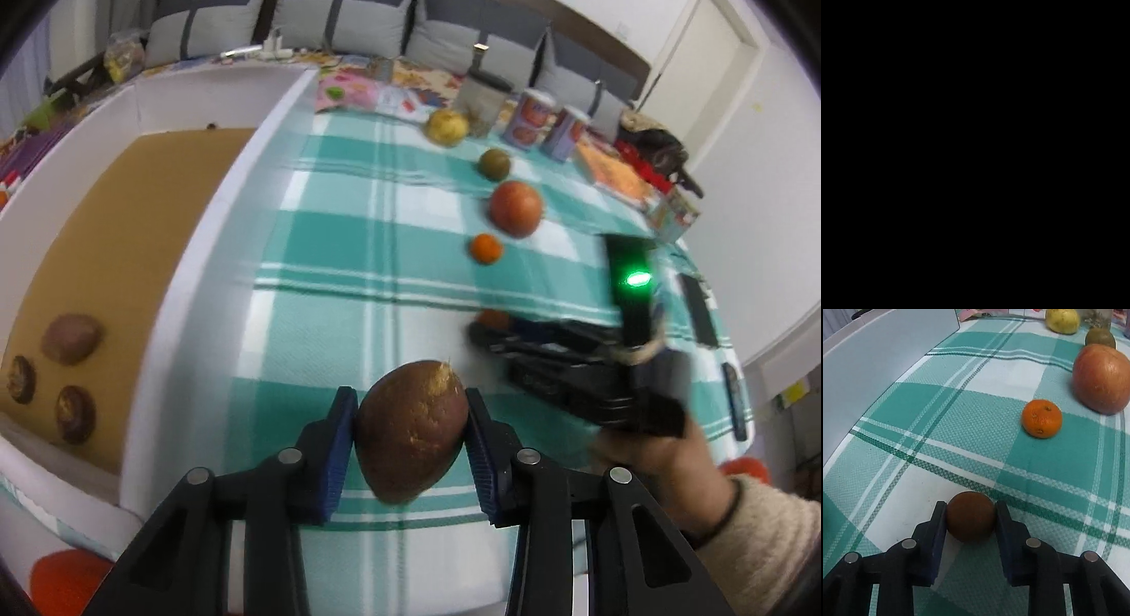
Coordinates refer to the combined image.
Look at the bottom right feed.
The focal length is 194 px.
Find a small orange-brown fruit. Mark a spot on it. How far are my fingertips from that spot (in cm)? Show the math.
Where the fingertips would meet: at (970, 510), depth ≈ 12.9 cm
Small orange-brown fruit: at (970, 520), depth ≈ 10.3 cm
Ahead = object depth - fingertip depth = 10.3 - 12.9 = -2.6 cm
Right of the fingertips ≈ 0.0 cm
Down from the fingertips ≈ -0.2 cm
Total distance = sqrt(ahead^2 + right^2 + down^2) = sqrt((-2.6)^2 + 0.0^2 + (-0.2)^2) = 2.6 cm
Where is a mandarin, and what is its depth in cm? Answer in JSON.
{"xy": [1042, 419], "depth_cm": 13.7}
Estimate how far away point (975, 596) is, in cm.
9.8
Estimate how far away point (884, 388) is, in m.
0.25
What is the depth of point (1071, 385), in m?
0.18
